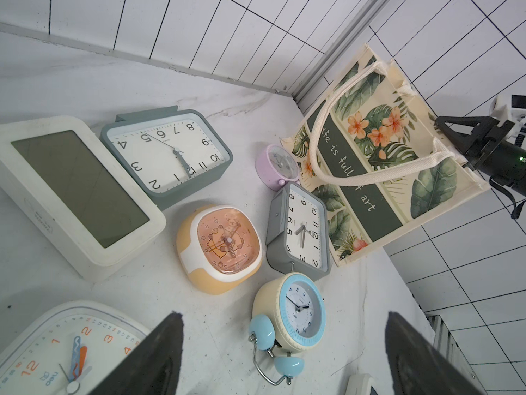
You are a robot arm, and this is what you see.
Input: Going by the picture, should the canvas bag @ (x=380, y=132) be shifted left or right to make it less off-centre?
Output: left
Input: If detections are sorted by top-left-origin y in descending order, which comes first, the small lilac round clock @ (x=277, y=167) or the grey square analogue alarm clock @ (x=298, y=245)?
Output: the grey square analogue alarm clock
